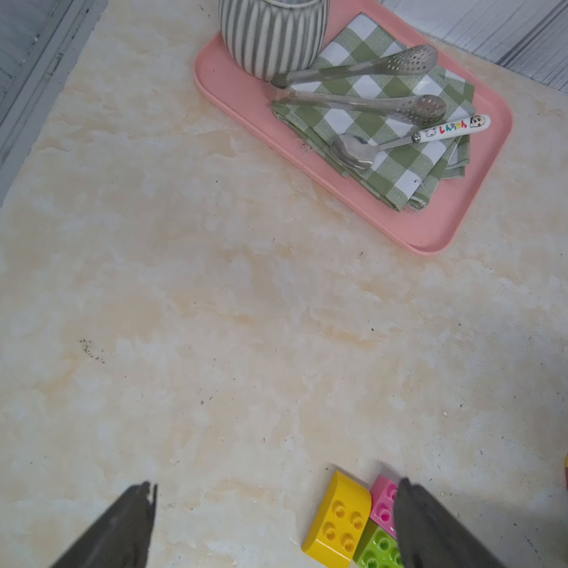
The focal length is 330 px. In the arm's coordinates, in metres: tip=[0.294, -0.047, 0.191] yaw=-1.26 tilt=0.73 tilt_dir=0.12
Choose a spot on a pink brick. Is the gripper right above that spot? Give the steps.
Pink brick: at (383, 488)
Spot straight below the gripper: (231, 432)
Offset right in the image ~ 0.121 m
Offset up in the image ~ -0.041 m
Image right, in the arm's axes = (cos(yaw), sin(yaw)) = (cos(-1.26), sin(-1.26)) = (0.306, -0.952)
Image up, in the arm's axes = (-sin(yaw), cos(yaw)) = (0.952, 0.306)
Move = offset right * image right + offset up * image up = 0.121 * (0.306, -0.952) + (-0.041) * (0.952, 0.306) = (-0.002, -0.128) m
Target = tip + move = (0.294, -0.047) + (-0.002, -0.128) = (0.292, -0.175) m
Length of the move = sqrt((-0.002)**2 + (-0.128)**2) = 0.128 m
Lined up (within 0.02 m)? 0.128 >= 0.02, so no
